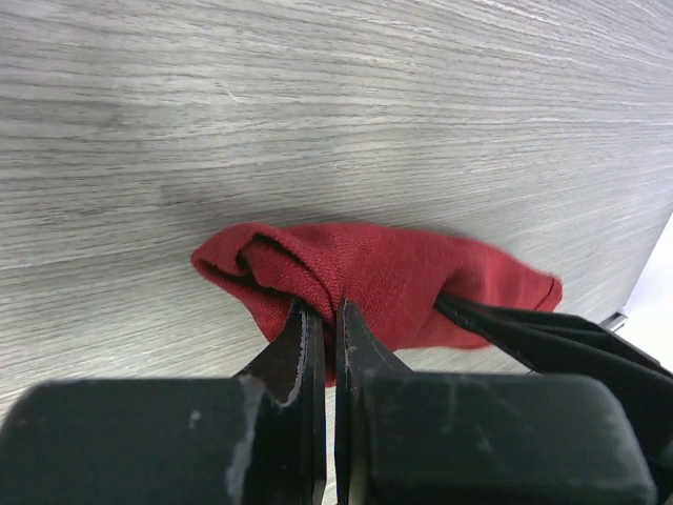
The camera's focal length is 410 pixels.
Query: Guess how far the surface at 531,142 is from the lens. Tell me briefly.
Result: The surface at 531,142 appears at a camera distance of 26.5 centimeters.
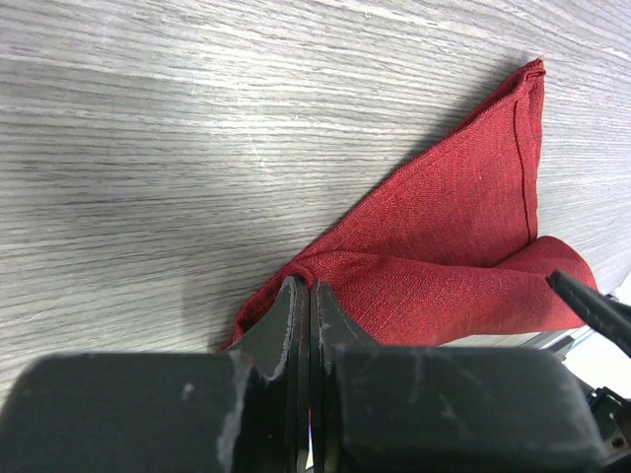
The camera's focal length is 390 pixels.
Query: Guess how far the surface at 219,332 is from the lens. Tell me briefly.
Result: The surface at 219,332 appears at a camera distance of 14.7 centimeters.
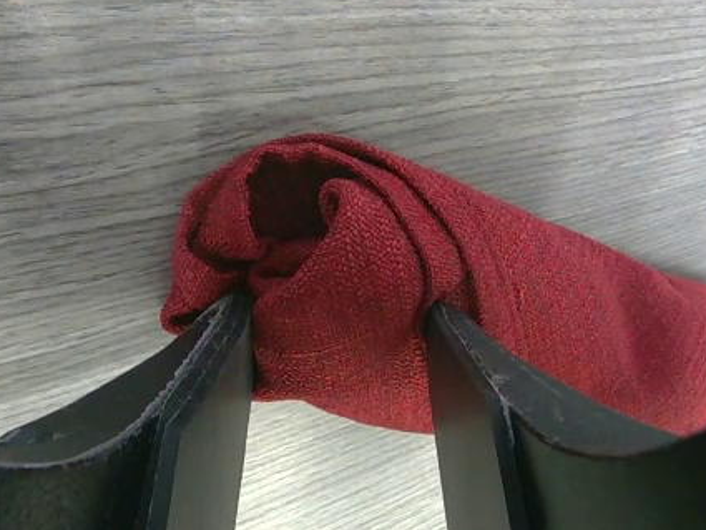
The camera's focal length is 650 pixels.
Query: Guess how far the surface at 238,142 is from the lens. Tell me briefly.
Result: The surface at 238,142 appears at a camera distance of 14.1 centimeters.
